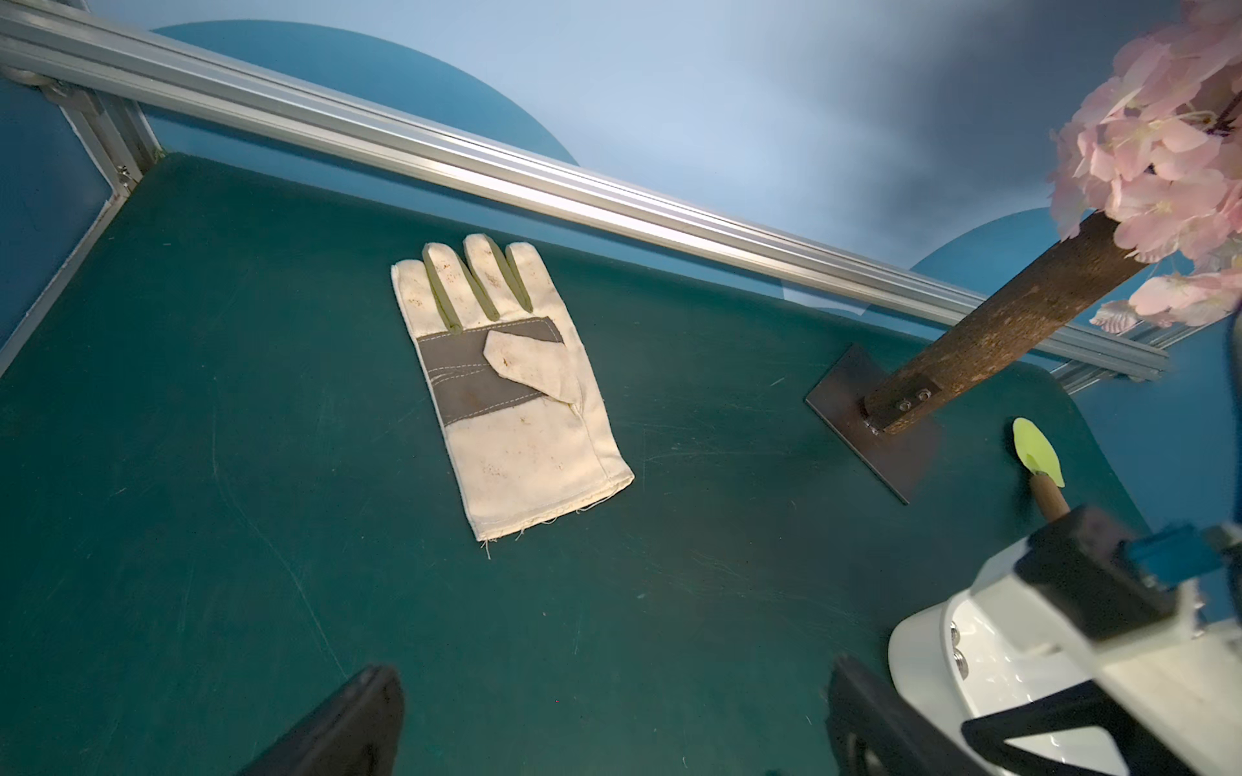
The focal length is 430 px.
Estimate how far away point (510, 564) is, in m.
0.288
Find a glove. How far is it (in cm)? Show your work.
Position in the image: (506, 367)
Edge pixels: (466, 262), (557, 516)
Span in pixels = √((557 - 466)² + (516 - 262)²) = 270 px
True span ≈ 22.3 cm
Distance from the camera = focal length · true span / span in pixels = 430 · 22.3 / 270 = 35.5 cm
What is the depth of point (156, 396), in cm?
27.0
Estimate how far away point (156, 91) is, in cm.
29.4
